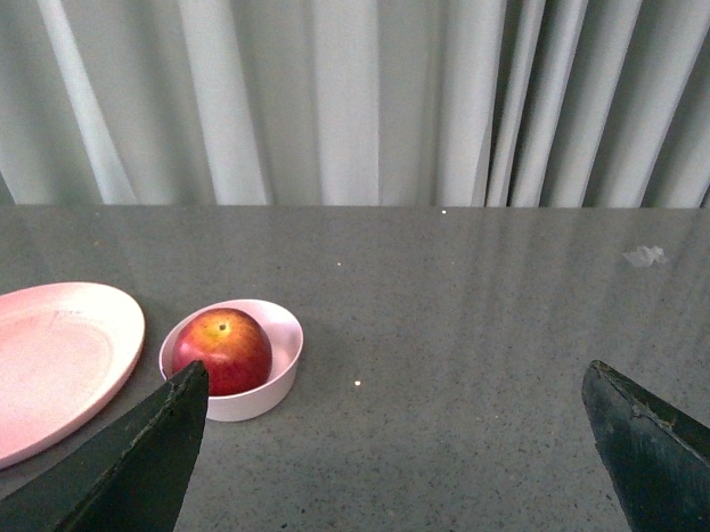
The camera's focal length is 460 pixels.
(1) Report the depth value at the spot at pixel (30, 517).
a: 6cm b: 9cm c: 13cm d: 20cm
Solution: a
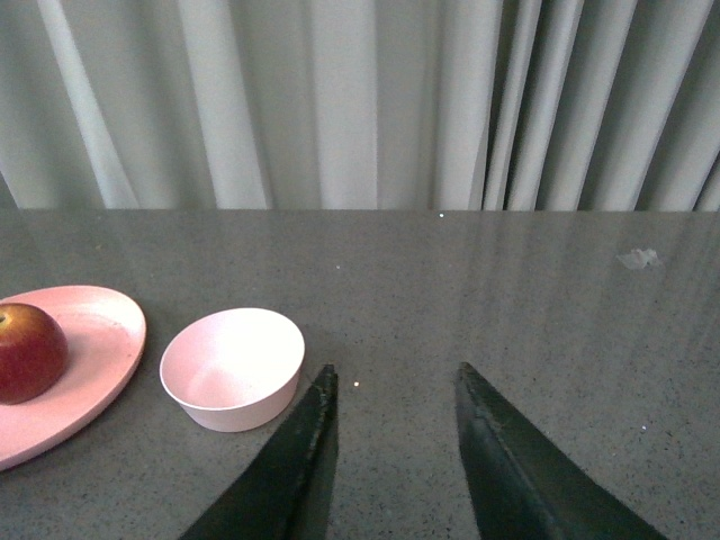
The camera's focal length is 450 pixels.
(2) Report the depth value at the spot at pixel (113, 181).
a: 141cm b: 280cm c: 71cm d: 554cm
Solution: c
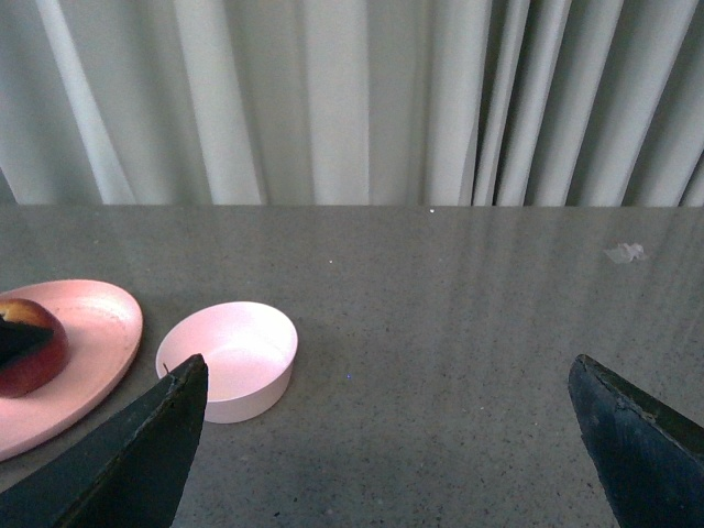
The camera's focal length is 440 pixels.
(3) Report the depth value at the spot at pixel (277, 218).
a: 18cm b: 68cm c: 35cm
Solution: b
